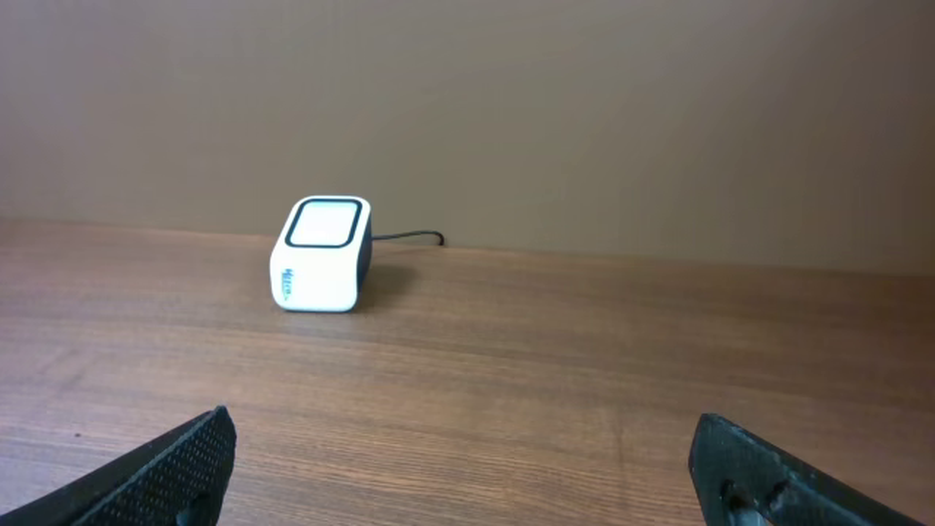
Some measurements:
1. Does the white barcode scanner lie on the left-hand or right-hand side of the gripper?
left
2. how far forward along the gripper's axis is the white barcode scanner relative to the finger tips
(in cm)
36.1 cm
